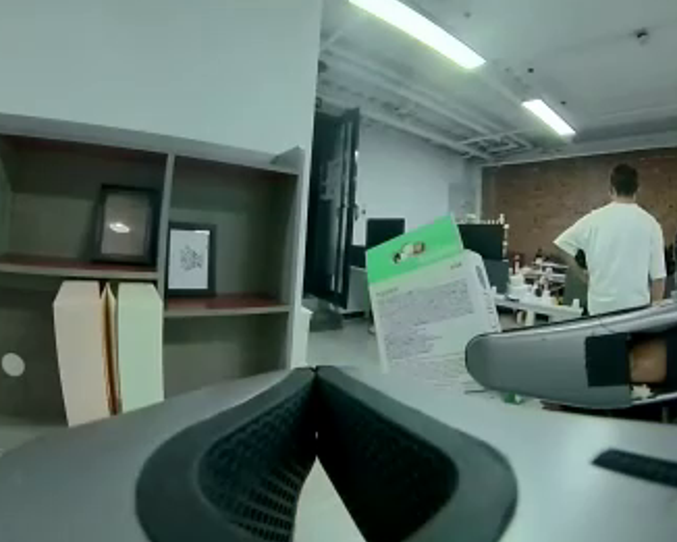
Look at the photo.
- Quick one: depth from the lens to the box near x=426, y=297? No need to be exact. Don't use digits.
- One hundred eighty millimetres
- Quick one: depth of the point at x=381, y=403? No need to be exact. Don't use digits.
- Eighty-seven millimetres
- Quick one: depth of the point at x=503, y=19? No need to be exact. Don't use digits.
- One thousand eight hundred thirty-nine millimetres
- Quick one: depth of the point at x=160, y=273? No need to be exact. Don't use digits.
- Four hundred eighty-six millimetres
